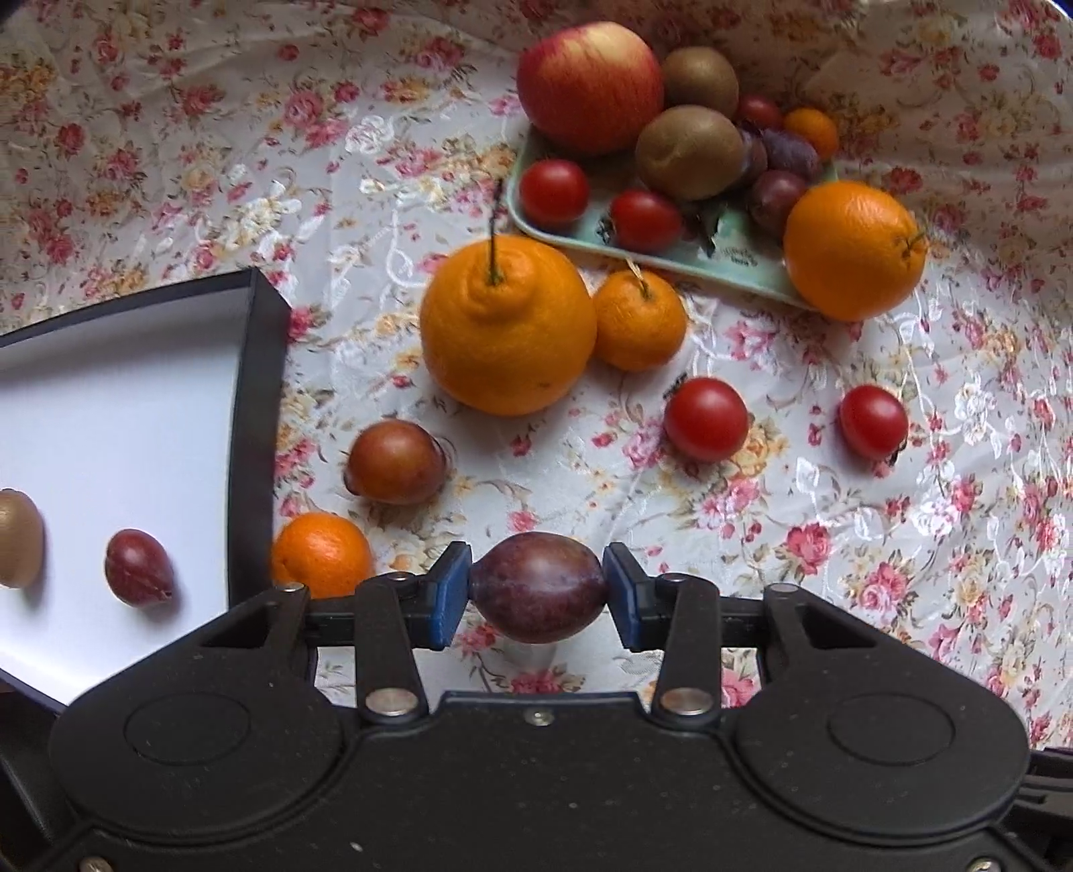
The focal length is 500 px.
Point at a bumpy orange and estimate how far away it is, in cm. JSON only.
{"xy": [508, 346], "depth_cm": 16.0}
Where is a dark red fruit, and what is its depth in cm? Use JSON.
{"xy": [538, 588], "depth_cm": 12.4}
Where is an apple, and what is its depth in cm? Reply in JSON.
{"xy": [590, 83], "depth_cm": 18.4}
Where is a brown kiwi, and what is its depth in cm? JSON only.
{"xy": [691, 149], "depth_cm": 18.3}
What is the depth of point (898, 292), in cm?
17.0
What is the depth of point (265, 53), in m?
0.214
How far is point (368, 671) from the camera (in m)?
0.066
